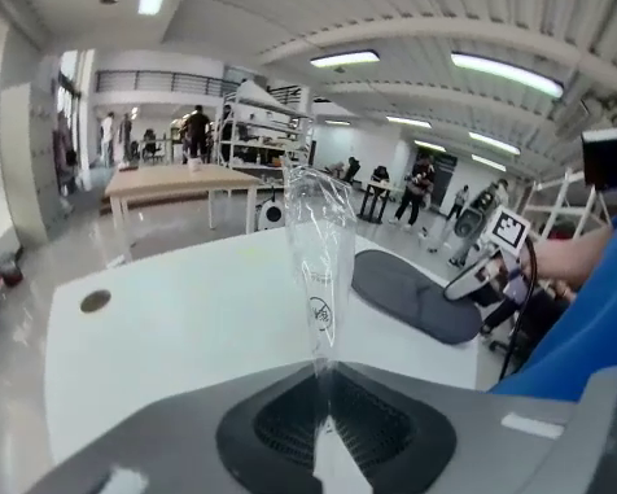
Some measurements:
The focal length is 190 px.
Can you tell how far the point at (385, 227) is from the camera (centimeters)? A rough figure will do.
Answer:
Roughly 375 cm
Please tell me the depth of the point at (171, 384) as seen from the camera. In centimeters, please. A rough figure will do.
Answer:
Roughly 16 cm
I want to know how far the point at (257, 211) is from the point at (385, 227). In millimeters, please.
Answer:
Roughly 2594 mm
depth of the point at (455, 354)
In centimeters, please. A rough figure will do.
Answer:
Roughly 26 cm
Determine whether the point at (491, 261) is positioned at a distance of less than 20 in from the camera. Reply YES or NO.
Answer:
YES
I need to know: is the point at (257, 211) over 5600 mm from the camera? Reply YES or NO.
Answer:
NO
